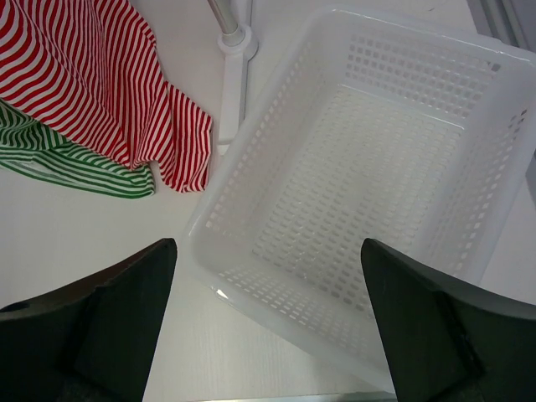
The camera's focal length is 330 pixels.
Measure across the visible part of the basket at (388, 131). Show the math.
Physical size ≈ 35.1 cm
Edges: (287, 339), (451, 30)
Size in the image = √((451 − 287)² + (339 − 30)²) = 350 px
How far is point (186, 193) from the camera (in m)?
0.46
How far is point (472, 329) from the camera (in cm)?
6.8
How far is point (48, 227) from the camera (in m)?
0.49
